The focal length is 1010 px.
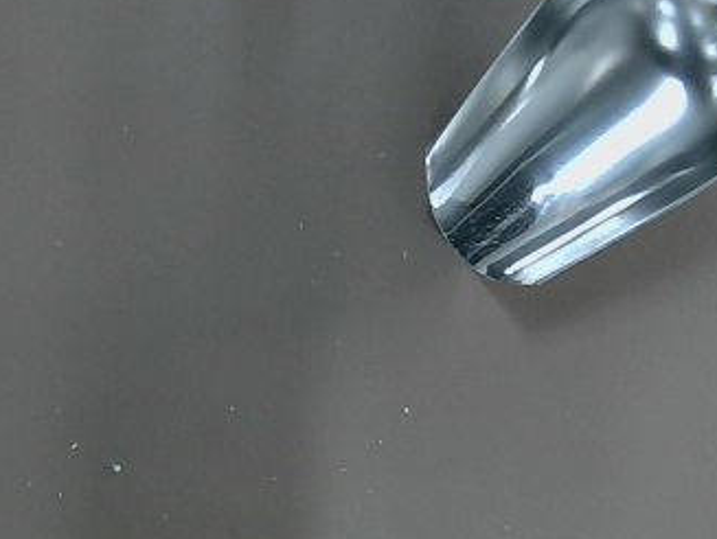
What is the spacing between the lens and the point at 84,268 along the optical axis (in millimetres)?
424

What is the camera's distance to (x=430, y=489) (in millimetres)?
396

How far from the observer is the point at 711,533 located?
15.07 inches

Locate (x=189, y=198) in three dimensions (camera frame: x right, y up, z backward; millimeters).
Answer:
(-68, 28, -425)

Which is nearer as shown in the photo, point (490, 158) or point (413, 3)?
point (490, 158)

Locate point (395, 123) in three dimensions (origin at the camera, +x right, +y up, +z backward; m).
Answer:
(0.016, 0.059, -0.423)

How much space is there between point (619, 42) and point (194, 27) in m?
0.173

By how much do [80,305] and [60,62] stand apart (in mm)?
101

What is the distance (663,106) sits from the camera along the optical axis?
39.0 centimetres

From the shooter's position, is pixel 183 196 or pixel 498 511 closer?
pixel 498 511

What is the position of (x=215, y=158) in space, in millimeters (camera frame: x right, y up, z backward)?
(-57, 44, -427)

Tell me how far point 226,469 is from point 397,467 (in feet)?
0.223

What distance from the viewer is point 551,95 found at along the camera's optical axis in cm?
39.5

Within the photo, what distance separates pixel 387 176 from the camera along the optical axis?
419mm

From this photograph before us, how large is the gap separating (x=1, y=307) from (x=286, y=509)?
0.463ft

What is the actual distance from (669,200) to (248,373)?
0.178 m

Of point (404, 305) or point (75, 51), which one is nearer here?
point (404, 305)

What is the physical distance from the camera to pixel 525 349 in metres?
0.402

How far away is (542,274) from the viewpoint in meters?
0.387

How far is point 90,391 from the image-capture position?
415 mm
